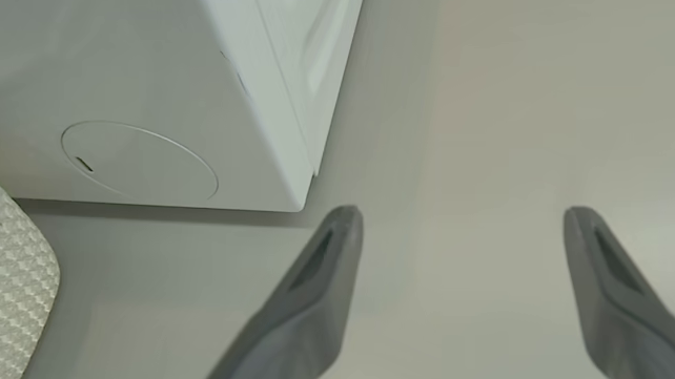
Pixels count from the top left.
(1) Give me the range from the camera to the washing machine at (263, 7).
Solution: Roughly 0.366 meters
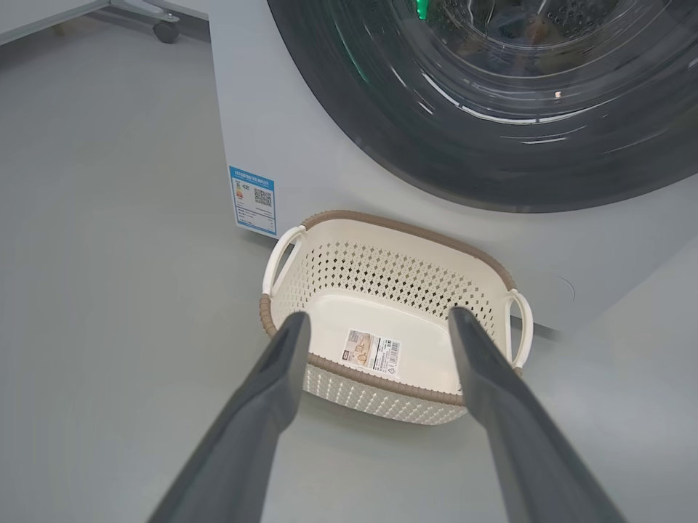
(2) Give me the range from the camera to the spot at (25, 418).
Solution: Roughly 0.349 meters
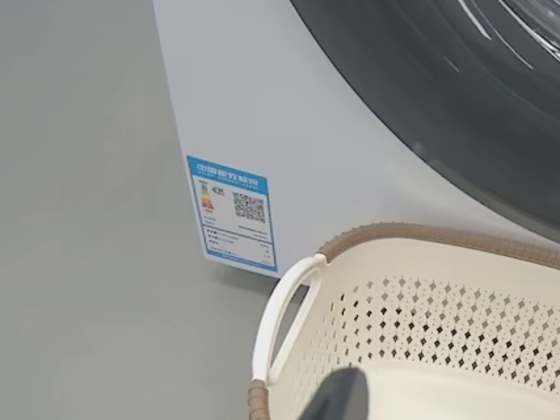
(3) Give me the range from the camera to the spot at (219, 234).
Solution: Roughly 0.542 meters
